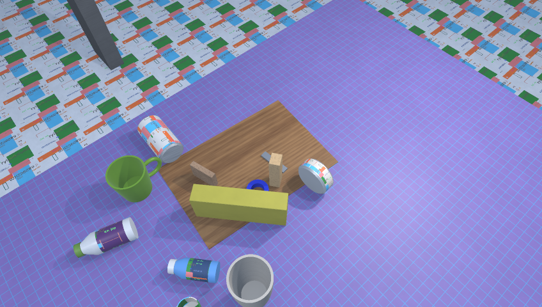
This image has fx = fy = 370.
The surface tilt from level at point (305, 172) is 89°.
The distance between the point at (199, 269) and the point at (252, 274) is 108 mm.
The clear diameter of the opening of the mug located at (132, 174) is 81 mm.
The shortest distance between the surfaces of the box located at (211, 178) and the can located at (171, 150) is 60 mm.
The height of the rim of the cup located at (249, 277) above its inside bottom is 132 mm.
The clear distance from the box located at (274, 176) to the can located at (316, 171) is 38 mm.
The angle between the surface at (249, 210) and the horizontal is 90°.
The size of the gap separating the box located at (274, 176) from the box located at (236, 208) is 55 mm.
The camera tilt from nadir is 33°.
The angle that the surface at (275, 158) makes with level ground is 0°.
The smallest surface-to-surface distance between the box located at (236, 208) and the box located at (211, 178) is 38 mm.
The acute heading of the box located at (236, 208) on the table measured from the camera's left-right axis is 7°.
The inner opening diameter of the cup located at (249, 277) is 75 mm.
